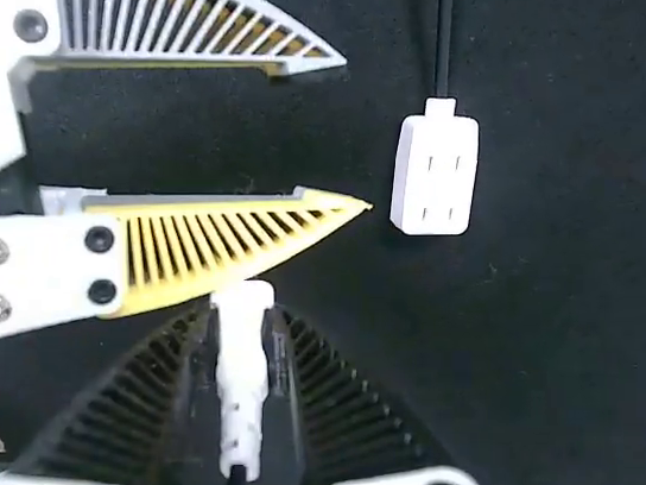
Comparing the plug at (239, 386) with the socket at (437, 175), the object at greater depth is the socket.
